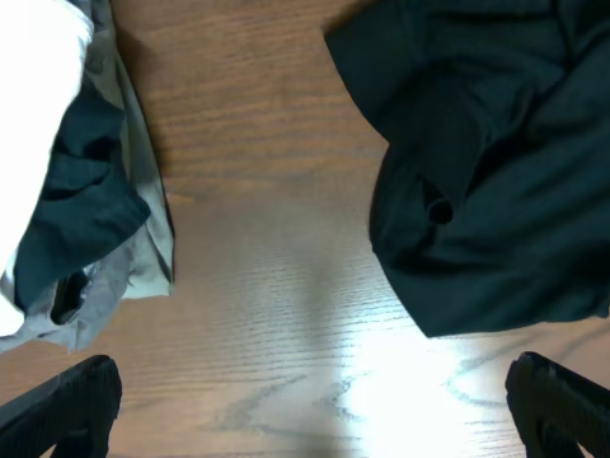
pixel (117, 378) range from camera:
9.7 centimetres
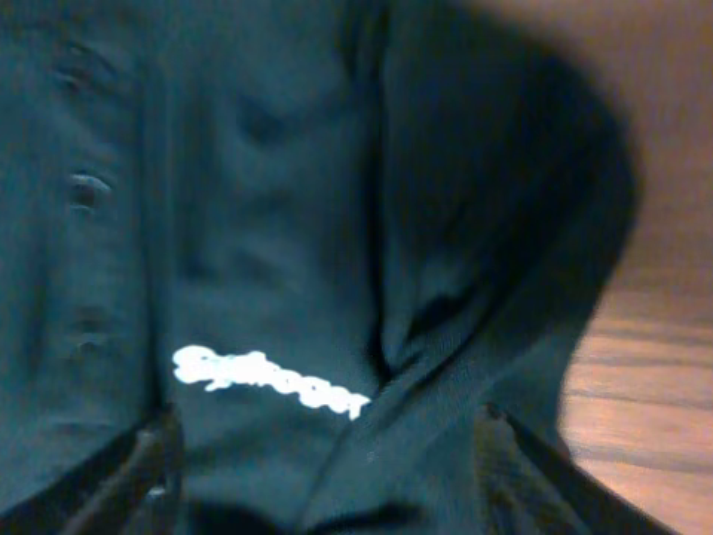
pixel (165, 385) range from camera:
15.9 centimetres
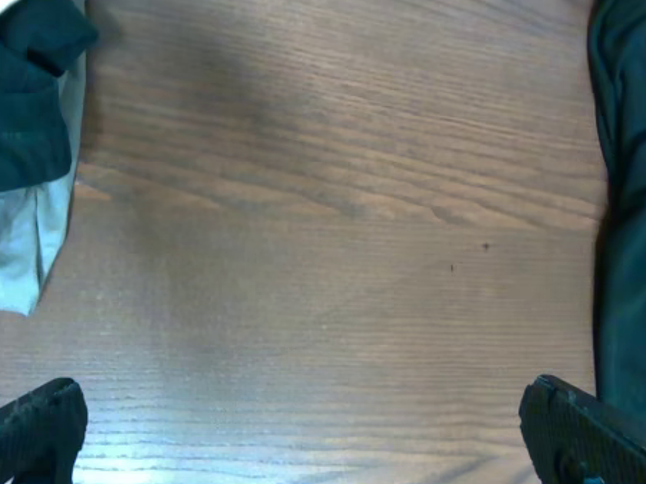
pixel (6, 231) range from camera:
25.8 centimetres
